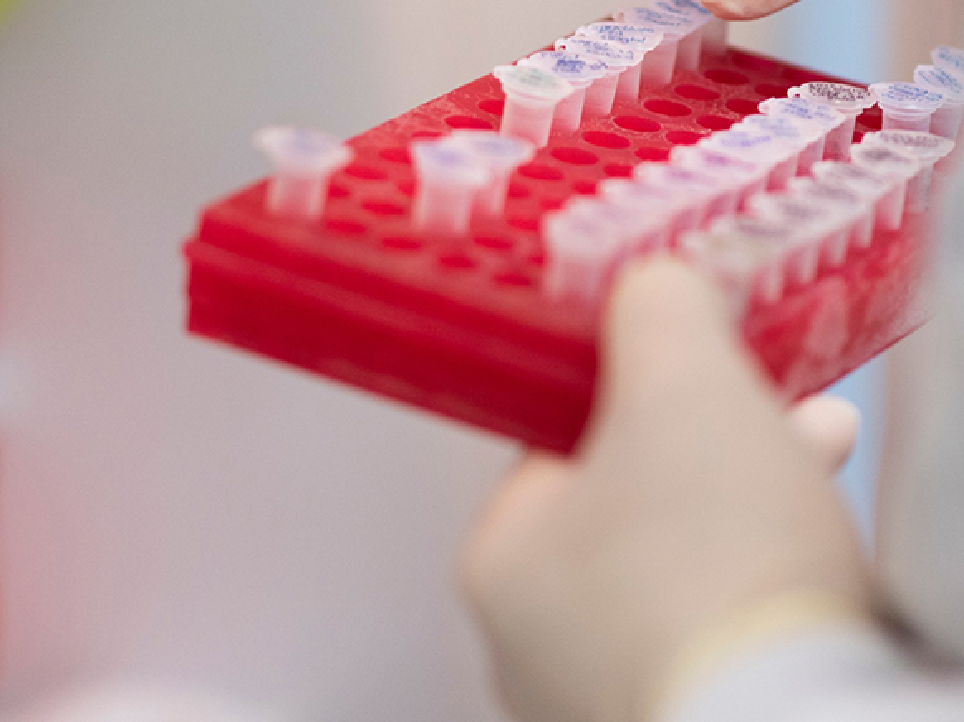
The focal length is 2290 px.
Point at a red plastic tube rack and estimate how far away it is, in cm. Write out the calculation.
Position in the image: (494, 272)
Edge pixels: (191, 288), (918, 247)
Size in the image = √((918 − 191)² + (288 − 247)²) = 728 px
Real size ≈ 13.0 cm
Depth = focal length × real size / size in the image = 2290 × 13.0 / 728 = 40.9 cm
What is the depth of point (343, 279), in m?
0.404
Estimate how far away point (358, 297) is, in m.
0.403
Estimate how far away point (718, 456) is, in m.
0.376
